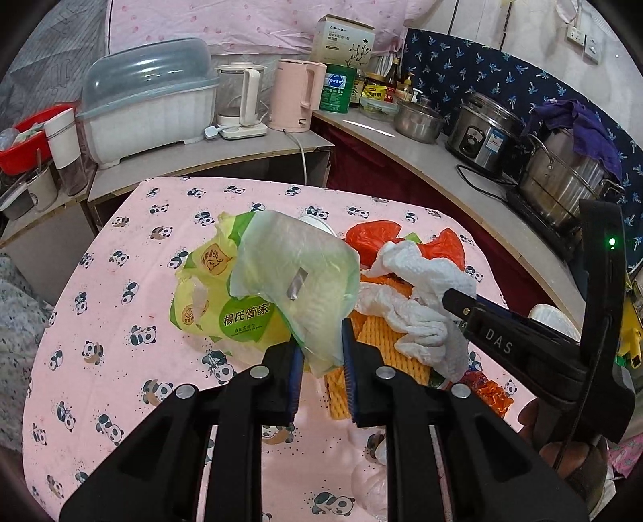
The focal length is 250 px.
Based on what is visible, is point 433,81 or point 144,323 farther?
point 433,81

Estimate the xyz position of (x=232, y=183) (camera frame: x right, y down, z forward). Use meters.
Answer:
(-0.165, -0.143, 0.420)

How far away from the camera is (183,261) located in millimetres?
281

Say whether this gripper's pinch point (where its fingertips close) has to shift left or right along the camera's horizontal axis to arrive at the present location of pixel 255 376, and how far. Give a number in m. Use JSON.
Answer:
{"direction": "left", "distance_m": 0.022}

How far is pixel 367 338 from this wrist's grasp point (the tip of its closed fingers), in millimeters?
71

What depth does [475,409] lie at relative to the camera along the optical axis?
0.05m

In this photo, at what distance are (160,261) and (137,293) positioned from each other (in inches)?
2.23

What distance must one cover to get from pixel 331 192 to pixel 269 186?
113mm

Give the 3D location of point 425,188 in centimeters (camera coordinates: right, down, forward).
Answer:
(25.5, -17.9, 55.8)

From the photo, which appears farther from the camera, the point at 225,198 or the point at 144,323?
the point at 225,198

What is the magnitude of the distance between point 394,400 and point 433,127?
878 millimetres

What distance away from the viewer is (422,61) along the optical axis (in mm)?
839

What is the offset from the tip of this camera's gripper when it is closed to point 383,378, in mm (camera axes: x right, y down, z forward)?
(21, 5, -56)

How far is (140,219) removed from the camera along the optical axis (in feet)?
1.04

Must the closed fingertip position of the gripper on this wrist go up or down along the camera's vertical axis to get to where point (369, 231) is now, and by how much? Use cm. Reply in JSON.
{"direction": "up", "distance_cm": 7.0}

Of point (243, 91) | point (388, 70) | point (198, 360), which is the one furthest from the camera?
point (388, 70)

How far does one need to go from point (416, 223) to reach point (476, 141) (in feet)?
1.63

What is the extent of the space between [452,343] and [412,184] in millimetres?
517

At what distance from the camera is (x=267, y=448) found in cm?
16.1

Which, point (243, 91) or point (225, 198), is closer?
point (225, 198)

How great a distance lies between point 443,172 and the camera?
1.892 ft

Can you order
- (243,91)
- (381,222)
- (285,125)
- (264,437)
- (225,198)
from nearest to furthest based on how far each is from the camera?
(264,437), (381,222), (225,198), (243,91), (285,125)

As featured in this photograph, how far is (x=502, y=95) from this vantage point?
626 millimetres

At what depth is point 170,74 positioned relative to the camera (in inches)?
15.29

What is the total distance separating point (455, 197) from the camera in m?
0.48

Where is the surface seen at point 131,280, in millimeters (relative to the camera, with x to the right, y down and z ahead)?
(-243, 25, 245)

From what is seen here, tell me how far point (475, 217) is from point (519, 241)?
0.12 meters
